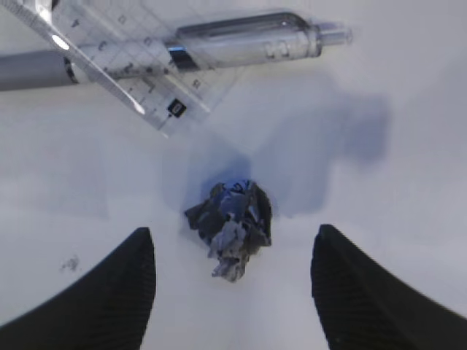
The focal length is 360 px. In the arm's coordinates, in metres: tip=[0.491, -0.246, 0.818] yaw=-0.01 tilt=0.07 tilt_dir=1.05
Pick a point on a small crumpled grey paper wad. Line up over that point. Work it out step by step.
Small crumpled grey paper wad: at (232, 227)
Going straight down, the gripper lands at: (231, 236)
Offset right in the picture ~ 0.000 m
Offset up in the picture ~ 0.003 m
Picture right, in the arm's axes = (cos(yaw), sin(yaw)) = (cos(-0.01), sin(-0.01)) = (1.000, -0.010)
Picture up, in the arm's axes = (-sin(yaw), cos(yaw)) = (0.010, 1.000)
Move = offset right * picture right + offset up * picture up = 0.000 * (1.000, -0.010) + 0.003 * (0.010, 1.000) = (0.000, 0.003) m
New position = tip + move = (0.491, -0.246) + (0.000, 0.003) = (0.491, -0.243) m
Length of the move = sqrt(0.000**2 + 0.003**2) = 0.003 m
Lined up before the move (within 0.02 m)? 0.003 < 0.02, so yes
